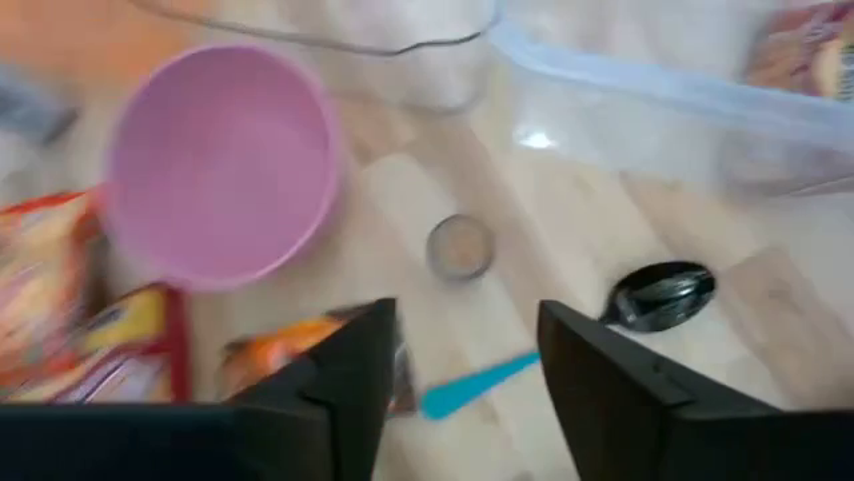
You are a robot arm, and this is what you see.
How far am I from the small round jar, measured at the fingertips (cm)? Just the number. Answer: 19.9
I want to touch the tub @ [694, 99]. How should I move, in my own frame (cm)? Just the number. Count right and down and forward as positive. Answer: +17.7, -4.3, +22.5
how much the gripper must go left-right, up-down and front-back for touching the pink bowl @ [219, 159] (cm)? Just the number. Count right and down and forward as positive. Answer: -16.4, -0.1, +22.4
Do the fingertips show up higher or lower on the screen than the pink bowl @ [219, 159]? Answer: lower
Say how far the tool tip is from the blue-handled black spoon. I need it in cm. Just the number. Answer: 21.8
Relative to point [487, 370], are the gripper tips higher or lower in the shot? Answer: higher
